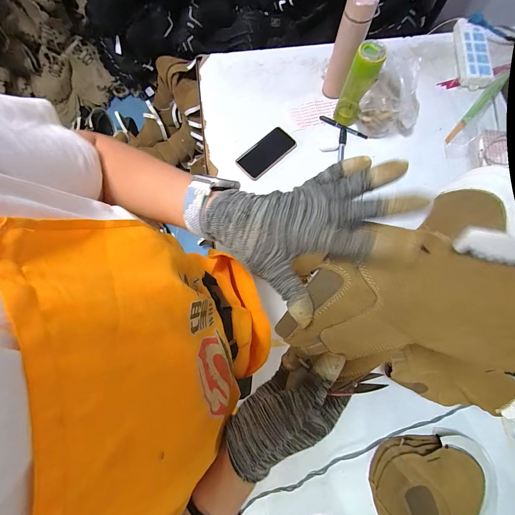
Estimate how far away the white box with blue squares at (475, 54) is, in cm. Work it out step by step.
Opposite edges: (464, 18), (475, 90)
True span ≈ 21.5 cm
Span in pixels = √((475 − 464)² + (90 − 18)²) = 73 px
Focal length ≈ 260 px
Distance = focal length × true span ÷ span in pixels = 260 × 21.5 ÷ 73 = 76.6 cm
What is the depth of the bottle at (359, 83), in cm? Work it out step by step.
Opposite edges: (377, 41), (339, 123)
True span ≈ 22.3 cm
Span in pixels = √((377 − 339)² + (123 − 41)²) = 90 px
Distance = focal length × true span ÷ span in pixels = 260 × 22.3 ÷ 90 = 64.4 cm
